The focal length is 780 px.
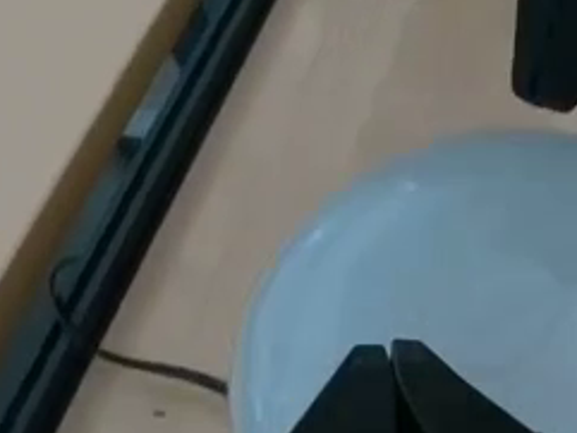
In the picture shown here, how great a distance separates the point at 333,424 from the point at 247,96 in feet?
1.152

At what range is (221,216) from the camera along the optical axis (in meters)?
0.376

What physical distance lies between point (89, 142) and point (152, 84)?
0.053 metres

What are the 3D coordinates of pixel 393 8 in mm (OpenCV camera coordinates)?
(58, -113, 425)

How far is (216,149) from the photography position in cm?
40.2

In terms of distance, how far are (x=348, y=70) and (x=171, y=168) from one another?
0.345 ft

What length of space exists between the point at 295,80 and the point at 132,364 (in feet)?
0.564

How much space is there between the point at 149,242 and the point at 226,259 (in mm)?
43

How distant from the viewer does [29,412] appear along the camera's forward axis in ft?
1.110

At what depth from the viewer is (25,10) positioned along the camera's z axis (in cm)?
47.2

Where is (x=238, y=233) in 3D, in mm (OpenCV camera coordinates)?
(-23, 8, 367)

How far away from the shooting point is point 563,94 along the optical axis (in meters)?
0.152

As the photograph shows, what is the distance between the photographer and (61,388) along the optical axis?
1.138ft

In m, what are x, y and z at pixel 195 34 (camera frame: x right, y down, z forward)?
(-0.053, -0.103, 0.446)

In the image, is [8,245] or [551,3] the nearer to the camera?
[551,3]

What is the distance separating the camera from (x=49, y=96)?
0.416 metres

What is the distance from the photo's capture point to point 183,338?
344mm

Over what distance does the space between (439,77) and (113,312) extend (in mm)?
195

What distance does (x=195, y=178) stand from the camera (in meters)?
0.394

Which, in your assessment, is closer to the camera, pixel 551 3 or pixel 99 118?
pixel 551 3
